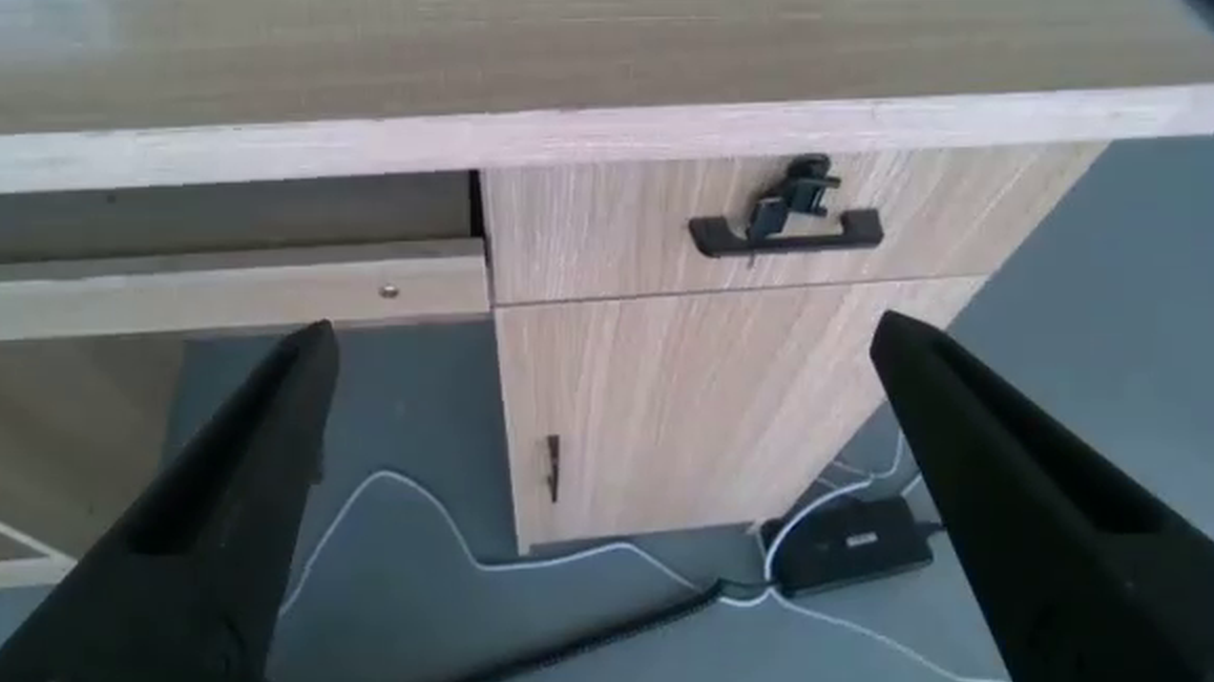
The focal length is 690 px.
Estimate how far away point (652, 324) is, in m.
0.455
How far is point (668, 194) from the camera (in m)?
0.352
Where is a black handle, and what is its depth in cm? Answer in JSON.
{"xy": [820, 242], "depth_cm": 37.4}
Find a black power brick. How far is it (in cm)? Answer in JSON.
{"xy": [847, 550], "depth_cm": 96.6}
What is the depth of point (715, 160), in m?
0.334
